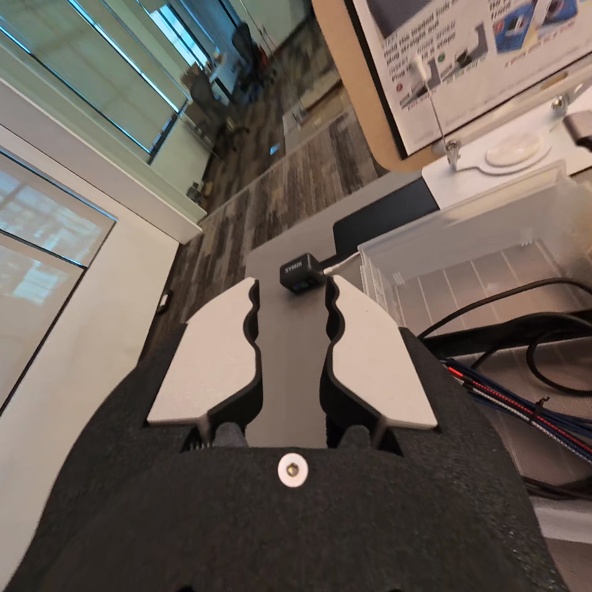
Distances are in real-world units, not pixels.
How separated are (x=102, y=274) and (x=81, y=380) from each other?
1.015 m

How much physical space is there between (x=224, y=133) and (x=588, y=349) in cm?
499.2

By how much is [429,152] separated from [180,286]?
287.2cm

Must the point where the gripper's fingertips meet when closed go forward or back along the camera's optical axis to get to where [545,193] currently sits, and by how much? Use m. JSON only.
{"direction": "forward", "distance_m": 0.117}

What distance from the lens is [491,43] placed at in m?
0.236

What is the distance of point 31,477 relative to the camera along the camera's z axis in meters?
1.660

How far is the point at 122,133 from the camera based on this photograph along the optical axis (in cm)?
332.4

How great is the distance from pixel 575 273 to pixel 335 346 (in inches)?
14.04

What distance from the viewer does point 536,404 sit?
22.6 centimetres

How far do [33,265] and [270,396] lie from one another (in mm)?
2765

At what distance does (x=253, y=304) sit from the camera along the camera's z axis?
0.103 m

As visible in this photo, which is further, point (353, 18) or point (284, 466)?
point (353, 18)

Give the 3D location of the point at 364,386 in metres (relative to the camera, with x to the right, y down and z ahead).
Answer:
(0.019, 0.026, 0.071)

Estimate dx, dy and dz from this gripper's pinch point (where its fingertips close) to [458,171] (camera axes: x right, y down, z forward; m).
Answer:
(0.276, -0.202, 0.276)

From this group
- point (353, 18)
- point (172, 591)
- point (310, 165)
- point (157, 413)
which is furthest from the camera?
point (310, 165)

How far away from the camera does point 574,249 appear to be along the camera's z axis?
10.70 inches

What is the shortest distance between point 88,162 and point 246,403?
3438 mm

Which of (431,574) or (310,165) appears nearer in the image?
(431,574)

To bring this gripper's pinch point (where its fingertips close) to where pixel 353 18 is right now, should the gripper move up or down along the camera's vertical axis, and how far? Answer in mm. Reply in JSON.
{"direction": "up", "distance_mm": 266}

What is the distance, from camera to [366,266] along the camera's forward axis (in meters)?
0.331

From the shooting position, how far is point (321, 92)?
2.739 m

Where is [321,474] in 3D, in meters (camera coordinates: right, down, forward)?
(0.005, 0.035, 0.049)

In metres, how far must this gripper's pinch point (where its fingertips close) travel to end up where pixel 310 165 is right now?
2.435

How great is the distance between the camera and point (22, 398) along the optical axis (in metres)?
1.757

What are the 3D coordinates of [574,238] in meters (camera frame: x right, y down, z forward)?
(0.293, -0.060, 0.261)

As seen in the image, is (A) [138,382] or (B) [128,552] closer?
(B) [128,552]

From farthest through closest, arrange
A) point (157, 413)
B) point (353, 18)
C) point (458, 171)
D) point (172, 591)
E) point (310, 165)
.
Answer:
point (310, 165), point (458, 171), point (353, 18), point (157, 413), point (172, 591)
